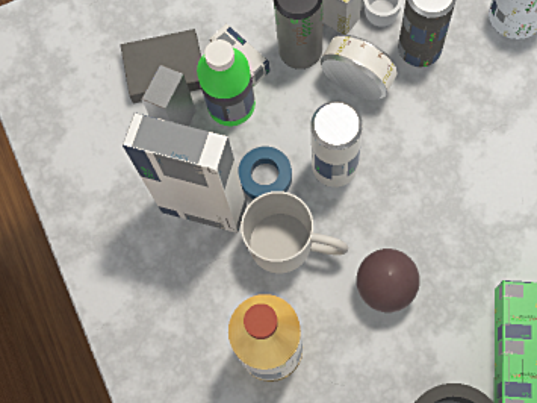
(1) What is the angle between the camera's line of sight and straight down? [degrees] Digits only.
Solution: 17
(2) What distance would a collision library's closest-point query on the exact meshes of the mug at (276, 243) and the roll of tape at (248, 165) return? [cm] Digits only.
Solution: 1.3
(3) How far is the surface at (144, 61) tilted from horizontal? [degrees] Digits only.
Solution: 0
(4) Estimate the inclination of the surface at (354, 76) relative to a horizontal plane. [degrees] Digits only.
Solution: 89
